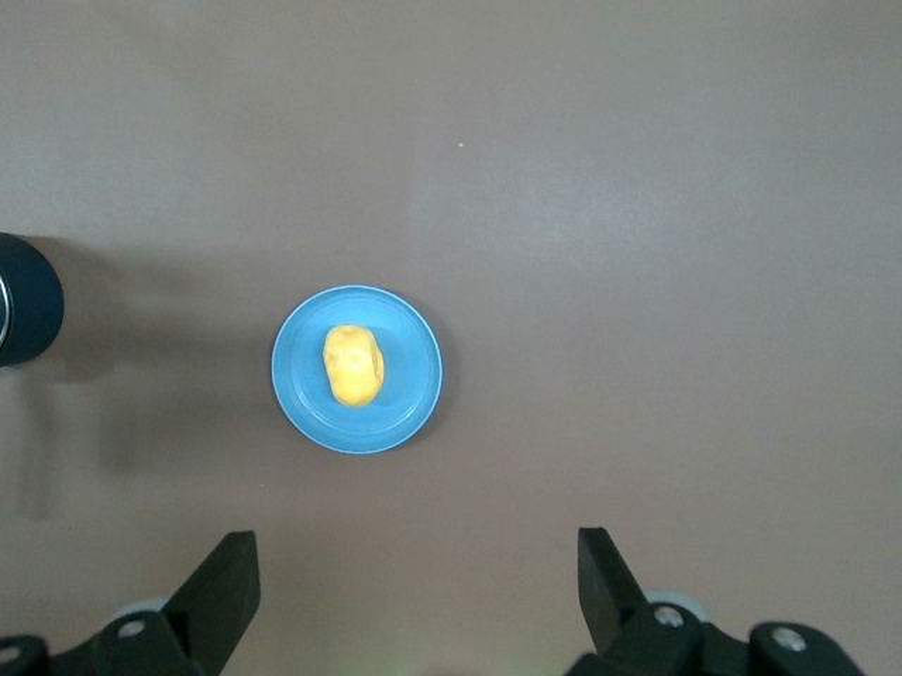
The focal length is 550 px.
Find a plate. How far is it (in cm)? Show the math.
Location: (374, 428)
Edges: (272, 368), (441, 368)
Apparent size = 441 - 272 = 169 px
Physical size ≈ 19.9 cm
Depth = focal length · physical size / apparent size = 550 · 19.9 / 169 = 64.8 cm
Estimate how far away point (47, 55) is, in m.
0.62
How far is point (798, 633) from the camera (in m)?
0.10
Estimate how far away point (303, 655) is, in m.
0.71
